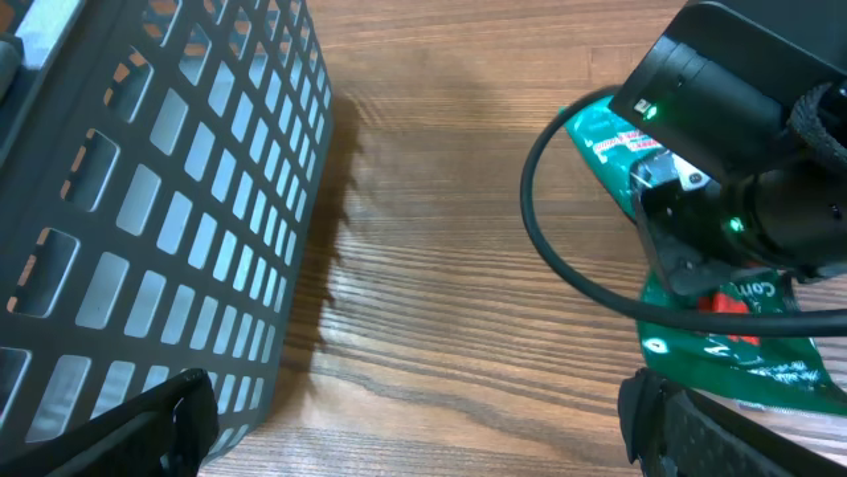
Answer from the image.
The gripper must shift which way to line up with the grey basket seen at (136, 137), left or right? left
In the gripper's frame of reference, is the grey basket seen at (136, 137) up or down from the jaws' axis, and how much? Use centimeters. up: 3.6
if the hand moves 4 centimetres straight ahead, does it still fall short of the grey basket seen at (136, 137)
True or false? true
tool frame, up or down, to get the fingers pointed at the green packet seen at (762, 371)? down
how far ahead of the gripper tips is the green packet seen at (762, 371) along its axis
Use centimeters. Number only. 14.8
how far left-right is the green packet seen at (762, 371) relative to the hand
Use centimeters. right: 22.8
